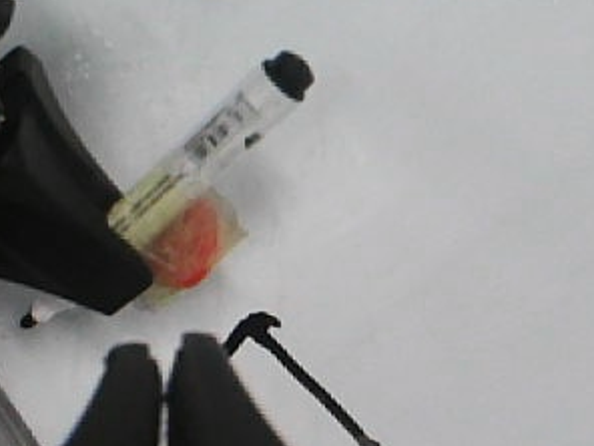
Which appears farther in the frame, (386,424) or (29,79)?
(386,424)

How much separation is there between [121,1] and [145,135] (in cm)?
5.7

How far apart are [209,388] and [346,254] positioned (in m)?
0.23

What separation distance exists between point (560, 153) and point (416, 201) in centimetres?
4.6

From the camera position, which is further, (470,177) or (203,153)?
(470,177)

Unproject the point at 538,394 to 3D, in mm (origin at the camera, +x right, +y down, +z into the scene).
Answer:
(69, 49, 302)

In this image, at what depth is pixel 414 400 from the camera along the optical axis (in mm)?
313

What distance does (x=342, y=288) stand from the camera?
1.071 feet

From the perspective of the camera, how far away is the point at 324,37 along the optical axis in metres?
0.34

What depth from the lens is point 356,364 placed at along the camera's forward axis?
12.62 inches

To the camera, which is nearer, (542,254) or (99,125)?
(542,254)

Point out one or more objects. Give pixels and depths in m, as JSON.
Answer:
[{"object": "pen", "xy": [211, 151], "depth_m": 0.287}]

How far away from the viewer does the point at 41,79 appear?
0.28 m

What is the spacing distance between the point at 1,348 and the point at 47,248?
0.336ft

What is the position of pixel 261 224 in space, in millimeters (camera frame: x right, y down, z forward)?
(-12, 0, 339)

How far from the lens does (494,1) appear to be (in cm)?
32.7

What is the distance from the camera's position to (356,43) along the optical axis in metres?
0.34

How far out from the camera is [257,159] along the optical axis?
0.34 meters
